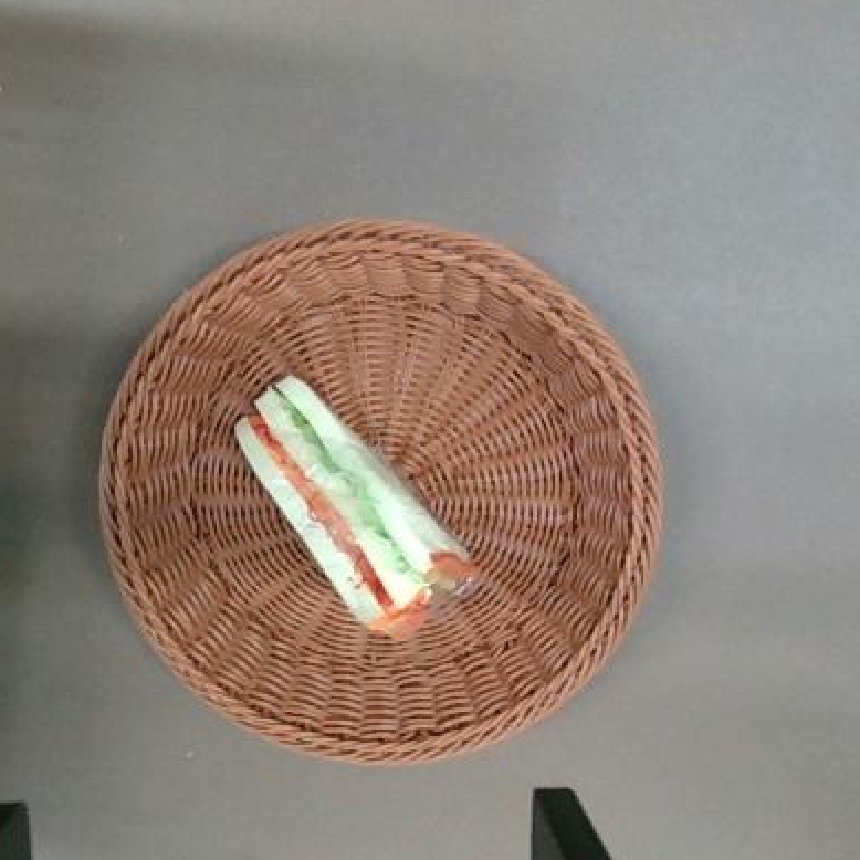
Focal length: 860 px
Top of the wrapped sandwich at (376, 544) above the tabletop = 13.1 centimetres
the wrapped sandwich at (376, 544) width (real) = 5.5 centimetres
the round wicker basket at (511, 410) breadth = 29.2 centimetres
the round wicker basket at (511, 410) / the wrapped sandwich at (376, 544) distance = 12.8 centimetres
